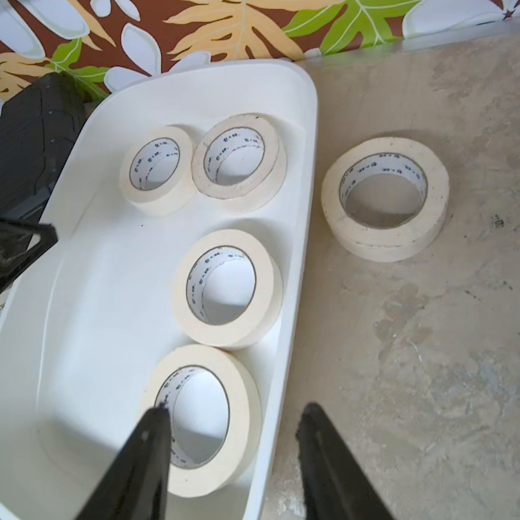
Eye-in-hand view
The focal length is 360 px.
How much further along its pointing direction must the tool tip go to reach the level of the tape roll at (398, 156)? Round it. ~0.29 m
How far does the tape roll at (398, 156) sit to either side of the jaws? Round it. right by 0.17 m
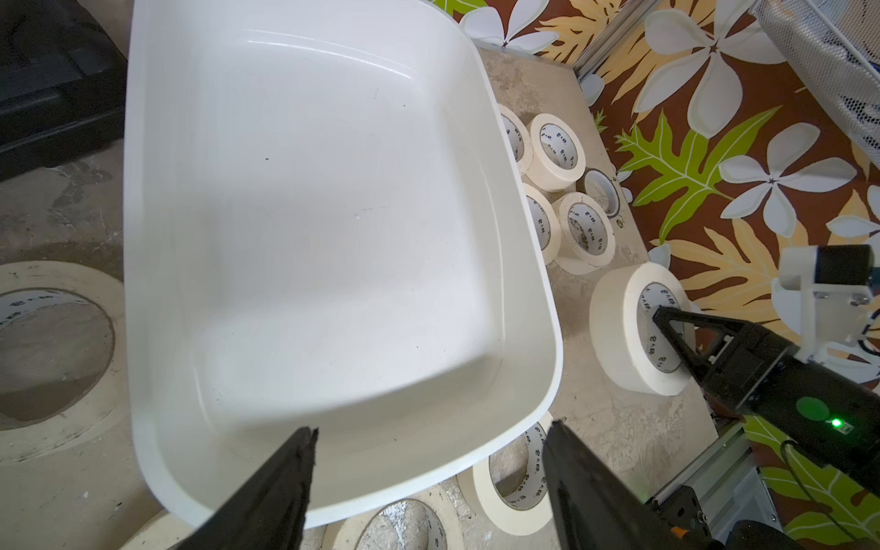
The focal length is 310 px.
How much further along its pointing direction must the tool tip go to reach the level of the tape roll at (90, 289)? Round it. ~0.12 m
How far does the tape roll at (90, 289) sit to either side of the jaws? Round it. left by 0.24 m
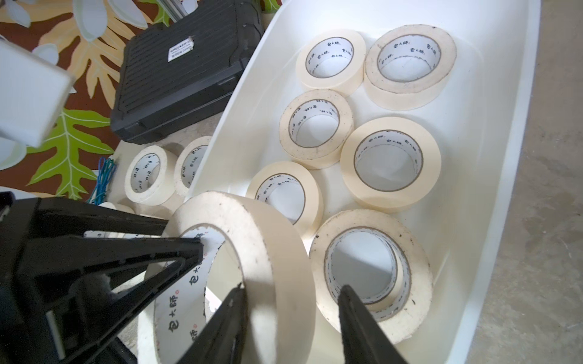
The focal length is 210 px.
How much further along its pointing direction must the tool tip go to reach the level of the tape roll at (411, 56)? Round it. ~0.32 m
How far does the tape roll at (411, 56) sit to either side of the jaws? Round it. right by 0.19 m
